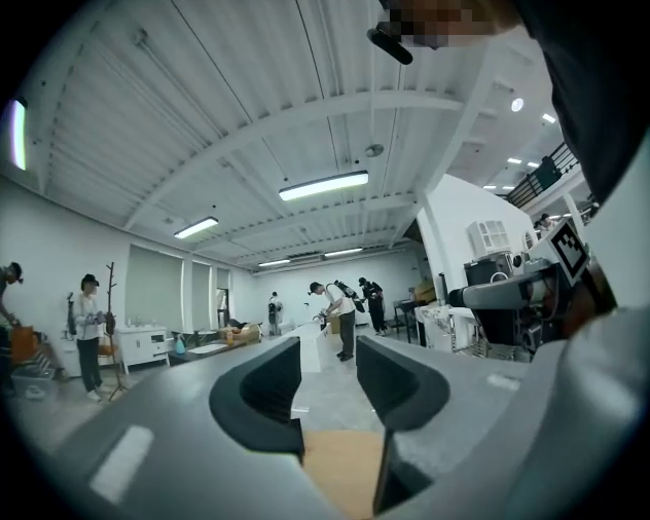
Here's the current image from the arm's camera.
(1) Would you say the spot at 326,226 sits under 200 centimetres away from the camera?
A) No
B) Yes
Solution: A) No
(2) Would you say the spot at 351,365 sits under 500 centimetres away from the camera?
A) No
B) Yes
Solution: B) Yes
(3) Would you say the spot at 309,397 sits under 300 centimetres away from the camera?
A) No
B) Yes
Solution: B) Yes
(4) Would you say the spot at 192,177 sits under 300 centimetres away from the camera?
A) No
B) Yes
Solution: B) Yes
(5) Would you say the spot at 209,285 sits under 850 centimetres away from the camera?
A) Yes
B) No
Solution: A) Yes
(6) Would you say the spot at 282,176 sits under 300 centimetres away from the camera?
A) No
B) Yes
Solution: B) Yes
